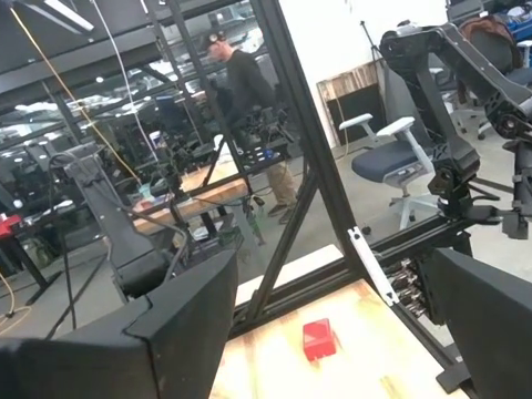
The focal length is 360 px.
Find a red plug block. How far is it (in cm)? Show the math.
Position in the image: (318, 334)
Edge pixels: (313, 323), (323, 357)
Size in pixels = √((323 - 313)² + (357 - 323)²) = 35 px
True size ≈ 5.4 cm
Depth = focal length · true size / size in pixels = 360 · 5.4 / 35 = 55.5 cm
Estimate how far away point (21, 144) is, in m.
3.824
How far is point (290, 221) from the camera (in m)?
0.647
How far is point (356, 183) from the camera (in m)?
3.629
